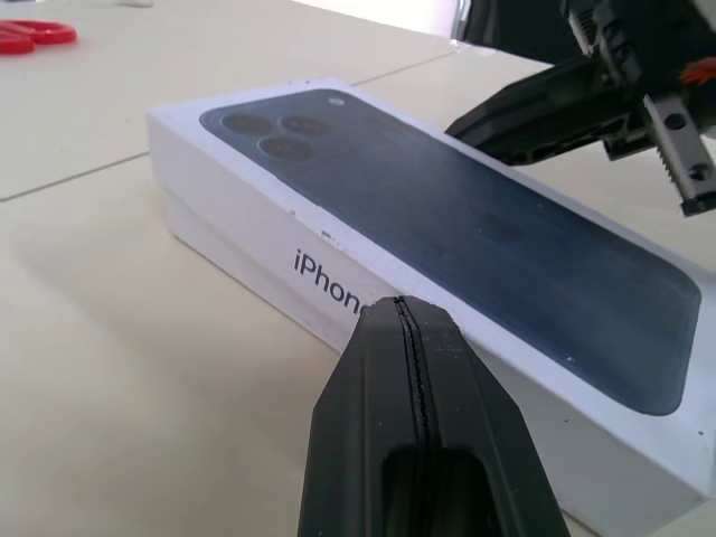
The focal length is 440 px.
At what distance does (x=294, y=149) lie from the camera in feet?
0.459

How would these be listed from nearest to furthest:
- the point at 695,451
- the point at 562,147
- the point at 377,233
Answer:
the point at 695,451
the point at 377,233
the point at 562,147

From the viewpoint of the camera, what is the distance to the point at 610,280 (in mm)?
127

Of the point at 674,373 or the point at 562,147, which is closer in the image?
the point at 674,373

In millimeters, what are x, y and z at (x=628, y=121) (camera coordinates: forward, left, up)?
(165, -101, 57)

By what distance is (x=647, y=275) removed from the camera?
134 millimetres

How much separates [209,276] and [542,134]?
141 millimetres

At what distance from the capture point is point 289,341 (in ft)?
0.467

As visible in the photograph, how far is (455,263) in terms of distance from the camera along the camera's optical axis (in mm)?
114

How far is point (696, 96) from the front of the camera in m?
0.148

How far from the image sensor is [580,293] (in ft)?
0.384

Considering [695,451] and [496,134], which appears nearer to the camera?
[695,451]

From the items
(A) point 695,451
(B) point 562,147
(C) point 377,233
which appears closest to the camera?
(A) point 695,451

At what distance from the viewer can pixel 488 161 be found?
17.7cm

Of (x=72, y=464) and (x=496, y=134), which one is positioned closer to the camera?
(x=72, y=464)

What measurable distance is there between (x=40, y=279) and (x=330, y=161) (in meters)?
0.112

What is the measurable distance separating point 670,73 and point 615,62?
1.7 centimetres

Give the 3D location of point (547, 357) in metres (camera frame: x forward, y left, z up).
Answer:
(0.096, -0.041, -0.019)

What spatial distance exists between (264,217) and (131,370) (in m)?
0.061

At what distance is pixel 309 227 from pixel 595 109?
12.4cm

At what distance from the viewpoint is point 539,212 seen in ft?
0.484

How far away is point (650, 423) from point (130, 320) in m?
0.145

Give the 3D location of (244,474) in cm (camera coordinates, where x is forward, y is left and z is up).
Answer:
(10.7, 2.8, -5.0)
